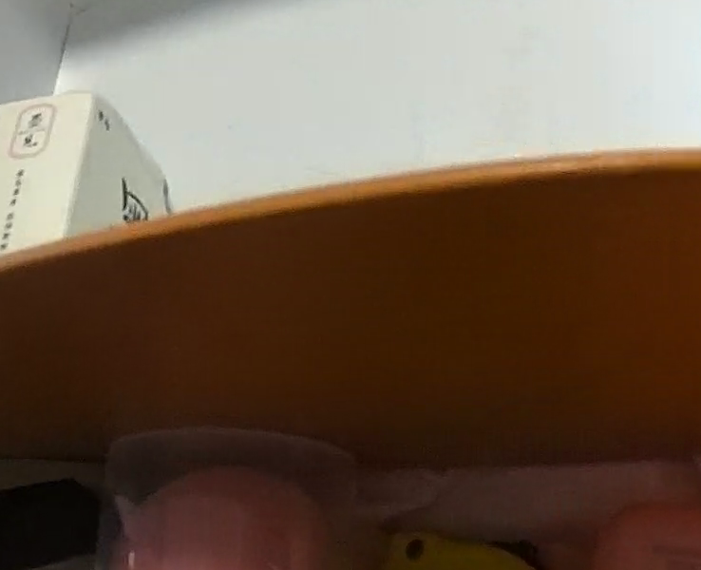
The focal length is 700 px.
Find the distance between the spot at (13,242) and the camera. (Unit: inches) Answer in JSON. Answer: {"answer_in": 5.6}
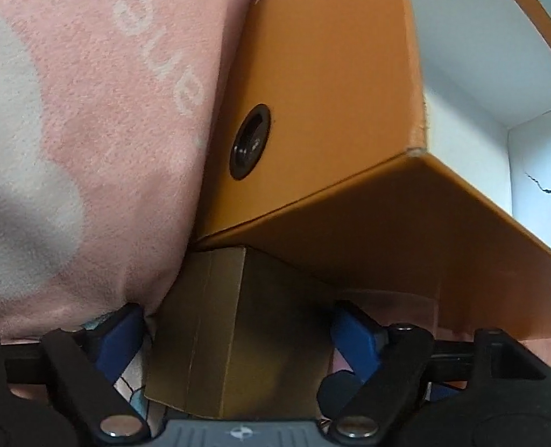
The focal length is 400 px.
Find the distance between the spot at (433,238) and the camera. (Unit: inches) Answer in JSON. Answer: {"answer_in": 4.0}
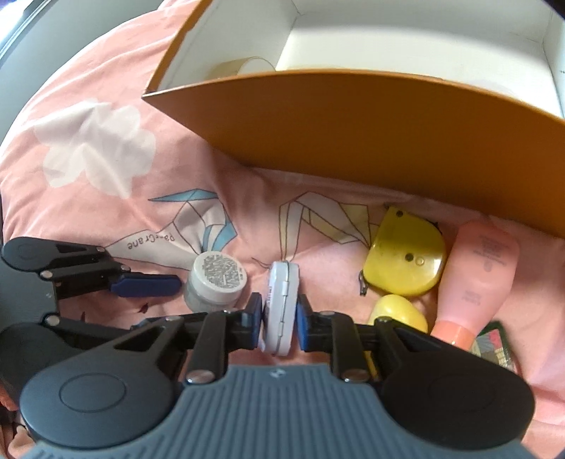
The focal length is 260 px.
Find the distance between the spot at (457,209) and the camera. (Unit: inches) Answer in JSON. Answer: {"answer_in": 5.8}
